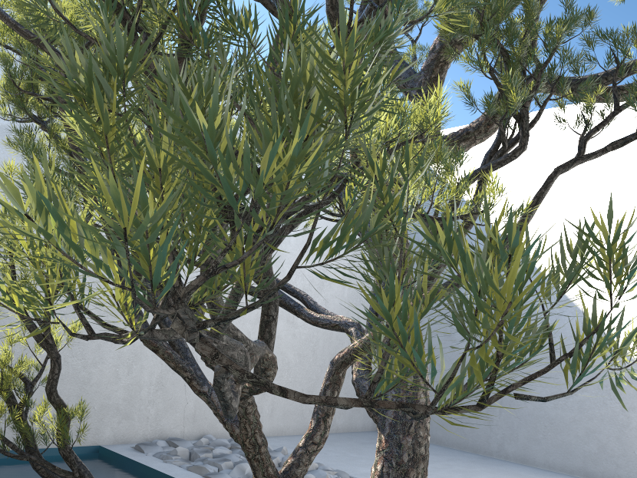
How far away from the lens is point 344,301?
19.5 feet

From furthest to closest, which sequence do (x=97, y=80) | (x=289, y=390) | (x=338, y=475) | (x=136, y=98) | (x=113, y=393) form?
1. (x=113, y=393)
2. (x=338, y=475)
3. (x=136, y=98)
4. (x=289, y=390)
5. (x=97, y=80)

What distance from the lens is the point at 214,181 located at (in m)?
0.23

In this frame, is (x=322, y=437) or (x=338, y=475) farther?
(x=338, y=475)

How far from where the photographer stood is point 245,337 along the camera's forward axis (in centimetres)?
105

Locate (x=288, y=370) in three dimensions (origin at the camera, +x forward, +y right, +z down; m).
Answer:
(5.49, -0.25, 1.08)

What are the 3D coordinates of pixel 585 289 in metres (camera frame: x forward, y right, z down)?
(4.94, 1.94, 0.37)

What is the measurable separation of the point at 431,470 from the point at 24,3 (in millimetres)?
4483

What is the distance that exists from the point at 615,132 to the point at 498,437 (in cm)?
244

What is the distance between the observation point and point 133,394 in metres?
4.56

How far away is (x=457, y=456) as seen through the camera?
5176mm

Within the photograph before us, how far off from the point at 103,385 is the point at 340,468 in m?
1.65

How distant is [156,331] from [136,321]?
51.6 inches

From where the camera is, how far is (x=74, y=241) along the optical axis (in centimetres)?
21

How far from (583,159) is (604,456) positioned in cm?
382

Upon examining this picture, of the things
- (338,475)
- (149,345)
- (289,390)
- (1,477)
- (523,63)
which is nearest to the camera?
(289,390)

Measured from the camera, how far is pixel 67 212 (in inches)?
8.3

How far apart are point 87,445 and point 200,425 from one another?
0.86m

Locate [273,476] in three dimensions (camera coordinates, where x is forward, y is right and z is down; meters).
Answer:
(1.62, -0.11, 0.58)

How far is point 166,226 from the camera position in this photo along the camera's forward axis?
239mm

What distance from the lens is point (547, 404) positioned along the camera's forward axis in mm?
4997

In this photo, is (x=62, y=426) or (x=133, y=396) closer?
(x=62, y=426)

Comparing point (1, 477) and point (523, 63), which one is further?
point (1, 477)
